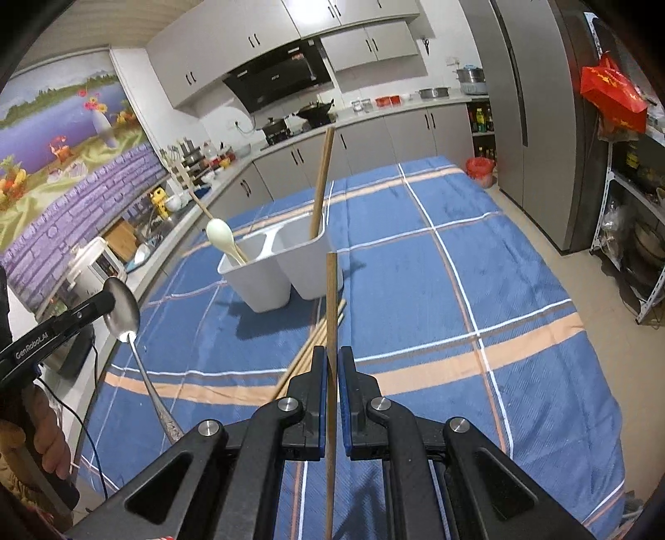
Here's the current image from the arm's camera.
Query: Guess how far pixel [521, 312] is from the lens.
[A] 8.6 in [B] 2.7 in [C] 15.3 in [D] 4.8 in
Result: [A] 8.6 in
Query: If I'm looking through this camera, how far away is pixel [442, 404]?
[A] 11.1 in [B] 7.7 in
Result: [B] 7.7 in
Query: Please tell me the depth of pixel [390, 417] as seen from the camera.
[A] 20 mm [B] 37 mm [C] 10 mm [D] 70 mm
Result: [D] 70 mm
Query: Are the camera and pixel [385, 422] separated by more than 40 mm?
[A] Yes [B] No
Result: [A] Yes
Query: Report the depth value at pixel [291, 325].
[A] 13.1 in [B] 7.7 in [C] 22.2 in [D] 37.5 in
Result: [A] 13.1 in
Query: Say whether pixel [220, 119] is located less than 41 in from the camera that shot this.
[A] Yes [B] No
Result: [B] No
